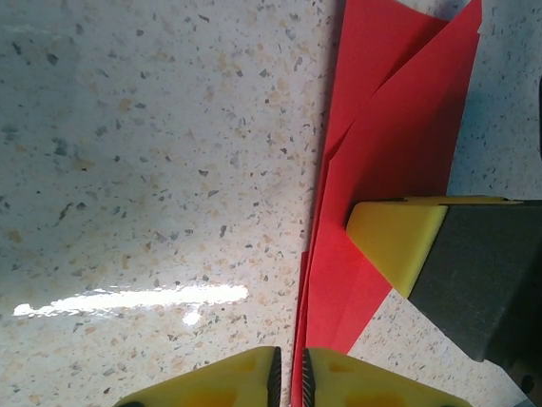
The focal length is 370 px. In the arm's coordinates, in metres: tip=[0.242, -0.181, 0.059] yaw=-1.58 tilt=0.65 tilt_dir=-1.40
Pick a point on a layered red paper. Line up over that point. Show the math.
Layered red paper: pixel (404, 67)
Spot straight below the gripper: (207, 282)
Offset right in the image ≈ 0.089 m
Offset up in the image ≈ 0.073 m
Image right, in the arm's axes = (cos(yaw), sin(yaw)) = (cos(-1.58), sin(-1.58)) = (-0.009, -1.000)
Image up, in the arm's axes = (-sin(yaw), cos(yaw)) = (1.000, -0.009)
Move = offset right · image right + offset up · image up = 0.089 · (-0.009, -1.000) + 0.073 · (1.000, -0.009) = (0.072, -0.090) m
Goal = tip + move = (0.242, -0.181) + (0.072, -0.090) = (0.314, -0.271) m
Distance to move = √(0.072² + (-0.090)²) = 0.115 m
Already lined up (within 0.02 m)? 0.115 ≥ 0.02, so no
